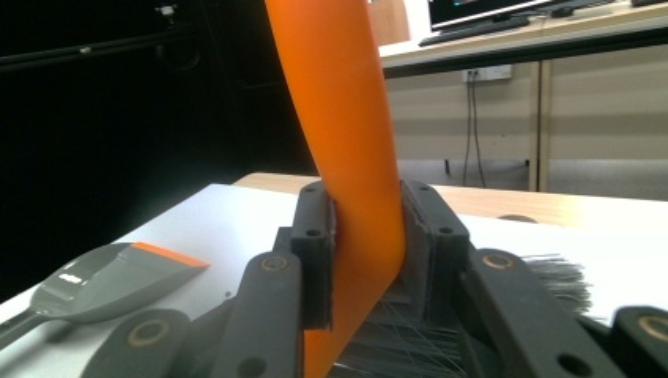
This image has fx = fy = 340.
The actual distance between the spot at (419, 103) and the spot at (446, 282) is close to 1.485 m.
distance from the spot at (142, 66) to the spot at (38, 333) is roughly 1.185 m
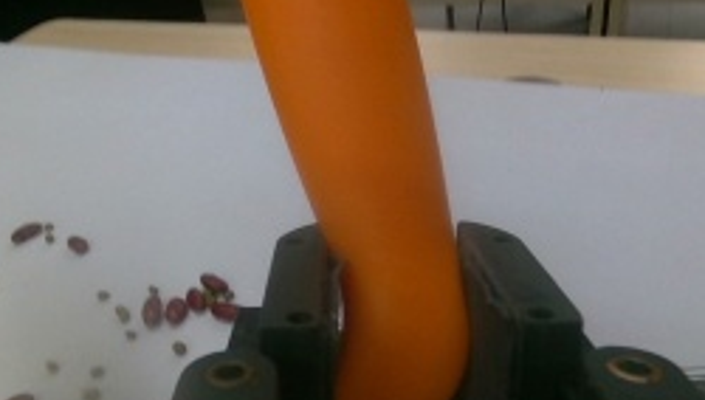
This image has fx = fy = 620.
The actual distance between the spot at (86, 260) and the spot at (652, 74) is close to 0.337 m.
distance from the spot at (263, 181) to the spot at (427, 376) is roughly 0.250 m
